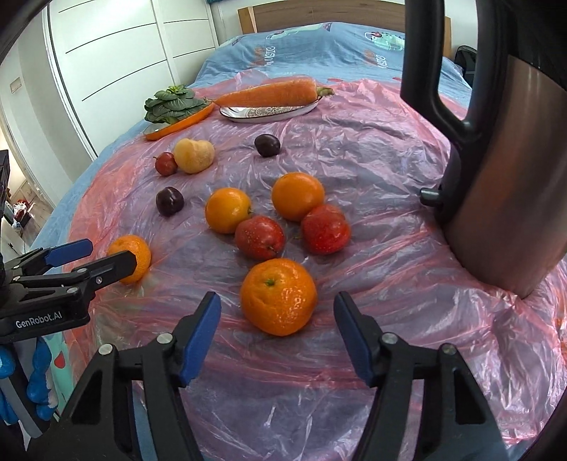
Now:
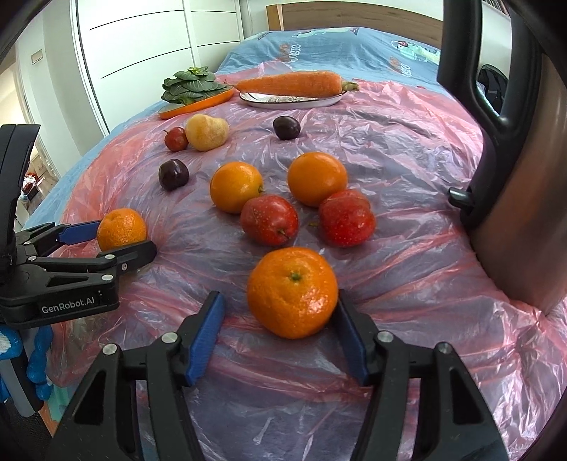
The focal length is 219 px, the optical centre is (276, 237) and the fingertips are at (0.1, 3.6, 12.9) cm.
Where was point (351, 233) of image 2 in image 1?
[329, 243]
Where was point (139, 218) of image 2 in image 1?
[144, 243]
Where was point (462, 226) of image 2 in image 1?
[435, 222]
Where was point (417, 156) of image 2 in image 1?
[390, 160]
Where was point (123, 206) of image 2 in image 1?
[127, 233]
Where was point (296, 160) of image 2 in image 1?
[278, 182]
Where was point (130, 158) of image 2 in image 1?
[125, 186]
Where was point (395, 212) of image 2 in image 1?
[370, 218]
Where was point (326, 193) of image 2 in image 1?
[306, 209]
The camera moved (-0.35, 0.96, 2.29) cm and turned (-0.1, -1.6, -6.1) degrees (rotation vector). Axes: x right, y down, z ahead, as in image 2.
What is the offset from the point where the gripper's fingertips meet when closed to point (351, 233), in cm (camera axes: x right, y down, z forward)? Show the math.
Match in image 1: (329, 243)
Lens distortion: too large to triangulate
Depth by eye ≈ 11.4 cm
Right of the camera ≈ 4.1 cm
Down from the camera ≈ -0.2 cm
Offset = (right, down, depth) - fingertips = (4.1, -0.2, 11.4) - (0.1, 3.6, 12.9) = (4.0, -3.8, -1.5) cm
Between the fingers? no
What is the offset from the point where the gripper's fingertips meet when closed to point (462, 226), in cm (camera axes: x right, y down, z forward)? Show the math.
Match in image 1: (435, 222)
Lens distortion: too large to triangulate
Depth by eye ≈ 12.1 cm
Right of the camera ≈ 14.1 cm
Down from the camera ≈ -0.8 cm
Offset = (right, down, depth) - fingertips = (14.1, -0.8, 12.1) - (0.1, 3.6, 12.9) = (14.0, -4.4, -0.8) cm
Between the fingers? no
